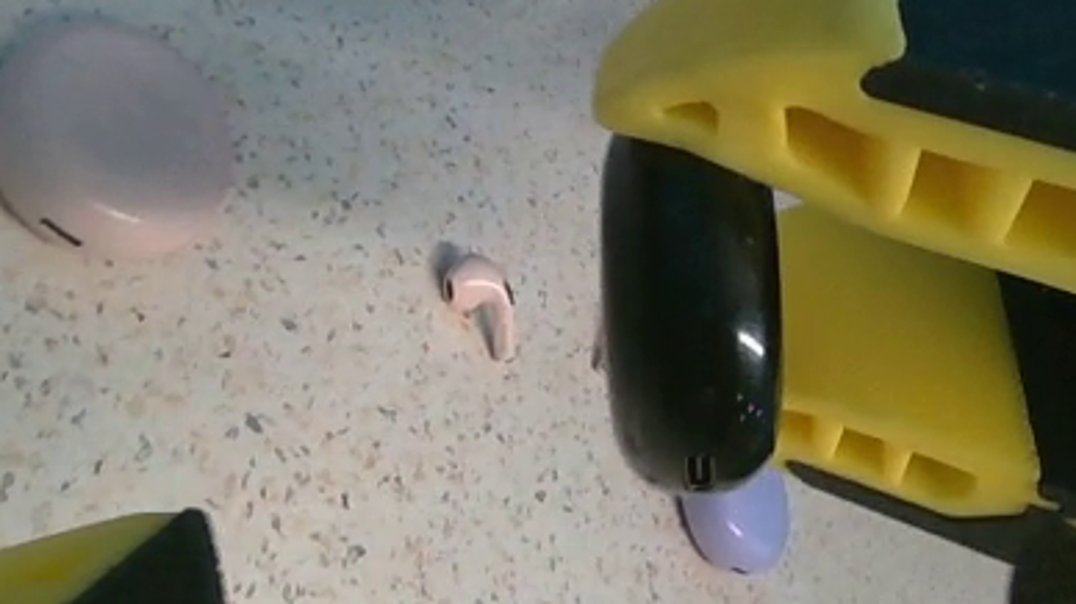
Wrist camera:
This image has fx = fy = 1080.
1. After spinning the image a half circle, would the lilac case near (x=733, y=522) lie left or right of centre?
left
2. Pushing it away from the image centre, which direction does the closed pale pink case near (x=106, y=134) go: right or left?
left
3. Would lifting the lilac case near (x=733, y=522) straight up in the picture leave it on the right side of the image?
yes
